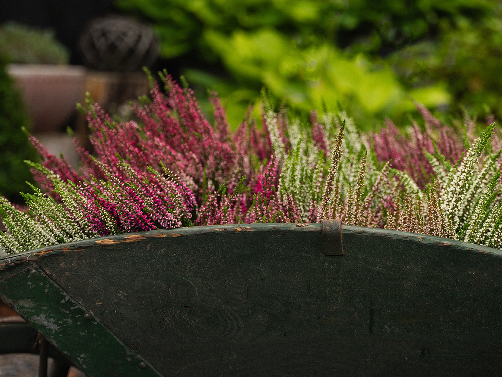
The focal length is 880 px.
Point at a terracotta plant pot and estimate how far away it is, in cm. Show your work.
Position in the image: (49, 92)
Endpoints: (24, 64), (70, 117)
Size in the image = sqrt((70 - 24)^2 + (117 - 64)^2) = 70 px
Real size: about 24.9 cm
Depth = focal length * real size / size in the image = 880 * 24.9 / 70 = 313.0 cm
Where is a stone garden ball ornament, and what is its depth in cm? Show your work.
Position in the image: (118, 44)
Endpoints: (78, 43), (158, 45)
Size in the image = sqrt((158 - 78)^2 + (45 - 43)^2) = 80 px
Real size: about 30.2 cm
Depth = focal length * real size / size in the image = 880 * 30.2 / 80 = 332.2 cm
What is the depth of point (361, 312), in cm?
150.3
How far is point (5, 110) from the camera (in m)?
2.737
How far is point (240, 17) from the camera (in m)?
3.307
